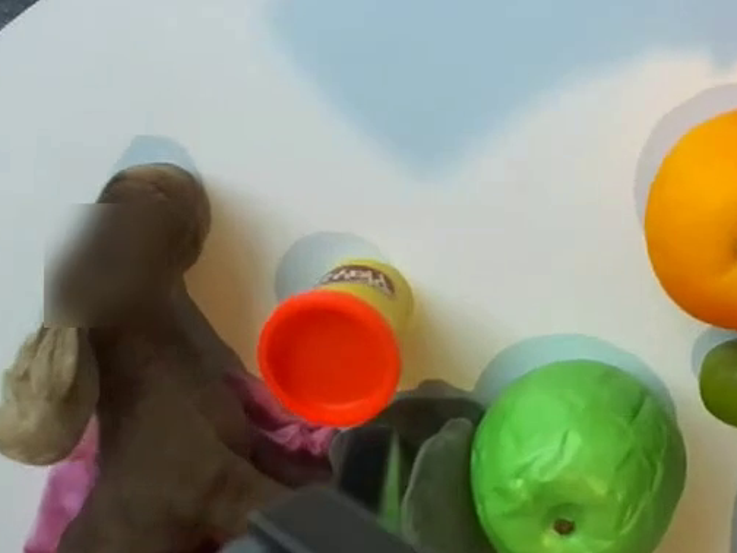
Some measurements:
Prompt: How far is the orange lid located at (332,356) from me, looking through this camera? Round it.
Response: about 0.39 m

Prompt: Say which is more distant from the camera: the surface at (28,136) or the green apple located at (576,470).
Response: the surface at (28,136)

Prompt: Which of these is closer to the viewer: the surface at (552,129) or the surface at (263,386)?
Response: the surface at (552,129)

